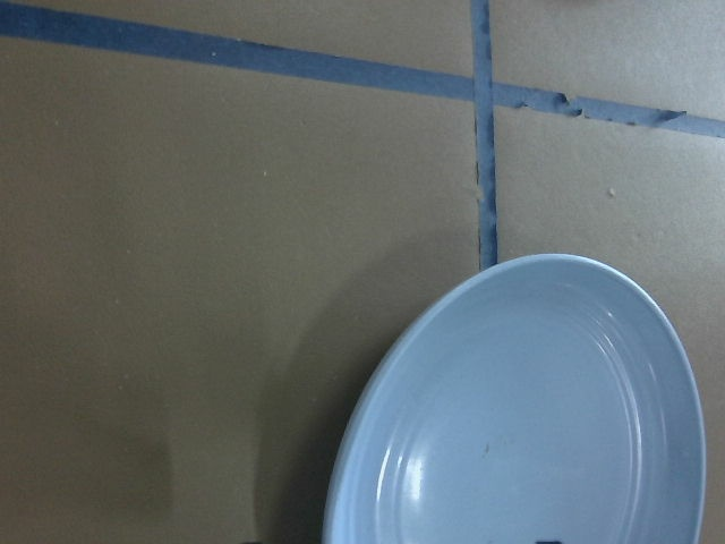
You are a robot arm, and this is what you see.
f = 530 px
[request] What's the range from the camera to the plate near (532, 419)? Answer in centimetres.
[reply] Around 23.1 cm.
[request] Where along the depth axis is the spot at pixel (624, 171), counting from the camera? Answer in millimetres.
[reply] That's 266 mm.
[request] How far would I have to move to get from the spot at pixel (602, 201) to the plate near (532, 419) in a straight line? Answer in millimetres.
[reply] Roughly 112 mm.
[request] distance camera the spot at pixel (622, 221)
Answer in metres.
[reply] It's roughly 0.265 m from the lens.
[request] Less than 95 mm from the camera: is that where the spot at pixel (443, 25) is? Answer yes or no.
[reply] no
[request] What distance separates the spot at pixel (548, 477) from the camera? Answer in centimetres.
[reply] About 23.5 cm from the camera.
